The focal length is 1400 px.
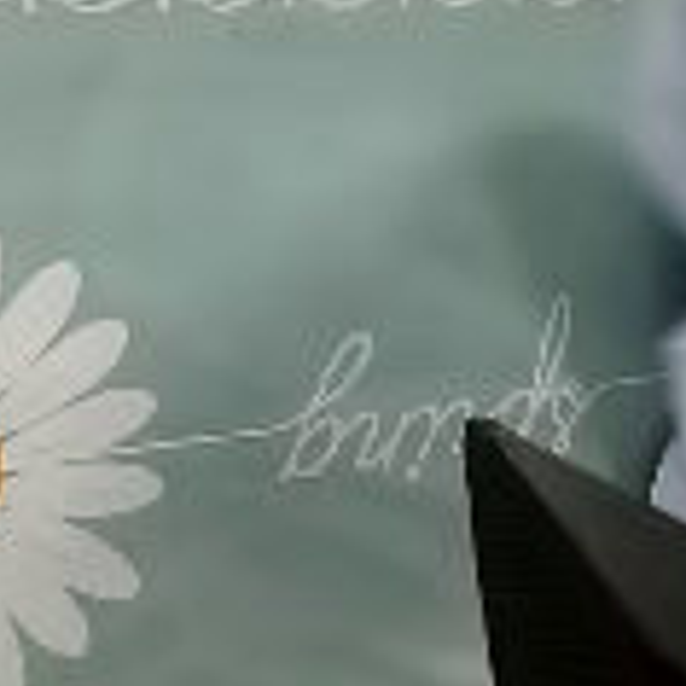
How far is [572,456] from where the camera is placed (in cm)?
40.4

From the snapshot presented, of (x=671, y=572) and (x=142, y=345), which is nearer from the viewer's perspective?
(x=671, y=572)

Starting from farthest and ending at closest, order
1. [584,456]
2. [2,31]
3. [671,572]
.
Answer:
1. [584,456]
2. [2,31]
3. [671,572]

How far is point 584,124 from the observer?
0.400m

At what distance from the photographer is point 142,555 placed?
13.68 inches

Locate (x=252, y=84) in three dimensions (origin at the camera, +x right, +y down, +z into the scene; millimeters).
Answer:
(-23, -66, 354)

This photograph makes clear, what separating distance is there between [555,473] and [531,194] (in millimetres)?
289

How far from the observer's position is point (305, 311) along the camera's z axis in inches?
14.35

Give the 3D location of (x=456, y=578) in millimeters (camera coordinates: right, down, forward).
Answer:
(30, 64, 389)

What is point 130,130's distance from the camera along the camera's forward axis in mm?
340

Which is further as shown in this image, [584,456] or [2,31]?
[584,456]

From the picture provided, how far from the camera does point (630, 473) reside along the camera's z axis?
413 mm

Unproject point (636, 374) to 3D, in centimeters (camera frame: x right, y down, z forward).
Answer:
(8.4, 0.9, 41.2)

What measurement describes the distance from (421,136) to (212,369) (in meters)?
0.086

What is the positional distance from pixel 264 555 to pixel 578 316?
0.113m

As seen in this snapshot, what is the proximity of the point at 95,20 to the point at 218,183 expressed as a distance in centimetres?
5.1

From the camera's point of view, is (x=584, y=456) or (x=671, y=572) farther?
(x=584, y=456)

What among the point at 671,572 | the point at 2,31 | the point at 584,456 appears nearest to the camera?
the point at 671,572

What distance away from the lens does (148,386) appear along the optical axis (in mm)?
346

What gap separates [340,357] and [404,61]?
0.081 metres

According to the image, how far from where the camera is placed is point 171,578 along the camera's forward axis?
13.83 inches

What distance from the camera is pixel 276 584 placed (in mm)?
365

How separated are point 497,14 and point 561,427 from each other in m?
0.116
